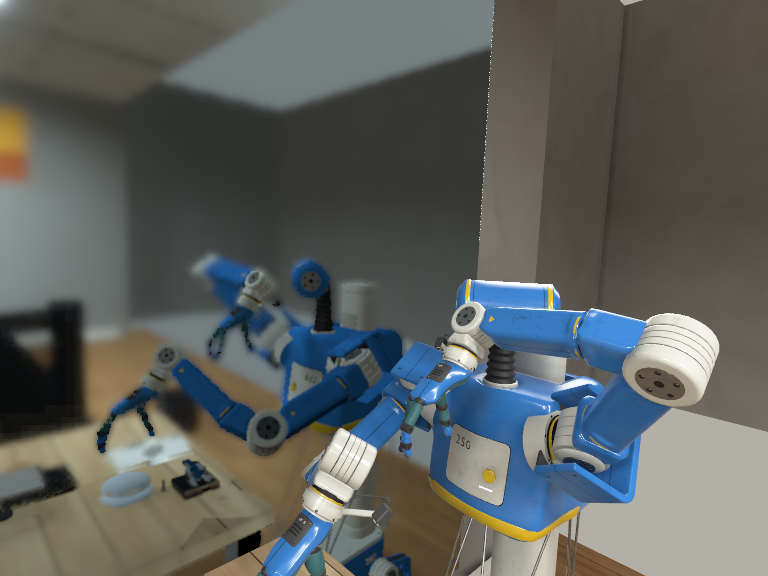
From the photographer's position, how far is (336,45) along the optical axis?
3.438ft

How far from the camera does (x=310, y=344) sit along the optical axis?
108.7 centimetres

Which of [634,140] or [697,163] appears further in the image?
[634,140]

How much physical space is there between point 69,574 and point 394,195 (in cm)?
102.0

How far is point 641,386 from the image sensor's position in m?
0.630

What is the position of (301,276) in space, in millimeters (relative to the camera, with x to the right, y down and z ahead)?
(-186, -26, 1048)

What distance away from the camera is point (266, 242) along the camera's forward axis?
0.977 metres

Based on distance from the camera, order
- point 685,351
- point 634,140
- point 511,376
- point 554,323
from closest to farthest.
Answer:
point 685,351 → point 554,323 → point 511,376 → point 634,140

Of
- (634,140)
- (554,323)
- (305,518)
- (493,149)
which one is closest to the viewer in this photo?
(305,518)

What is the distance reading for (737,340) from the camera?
377.7cm

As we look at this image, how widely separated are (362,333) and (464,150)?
25.78 inches

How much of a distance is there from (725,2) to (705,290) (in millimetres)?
2320

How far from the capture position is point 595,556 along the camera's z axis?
212.2 centimetres

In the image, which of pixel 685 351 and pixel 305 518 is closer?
pixel 685 351

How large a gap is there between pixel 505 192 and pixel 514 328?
3.760 feet

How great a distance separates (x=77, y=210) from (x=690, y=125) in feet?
15.141

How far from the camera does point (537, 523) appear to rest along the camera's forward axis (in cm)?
94.3

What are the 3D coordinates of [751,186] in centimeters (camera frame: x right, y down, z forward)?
(290.2, -80.1, 366.4)

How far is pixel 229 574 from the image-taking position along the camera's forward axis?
903 mm

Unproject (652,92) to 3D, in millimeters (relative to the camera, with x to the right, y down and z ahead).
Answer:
(2385, -1737, 4122)

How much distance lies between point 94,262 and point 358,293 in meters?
0.586

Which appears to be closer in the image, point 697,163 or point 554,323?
point 554,323

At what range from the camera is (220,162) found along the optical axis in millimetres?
889
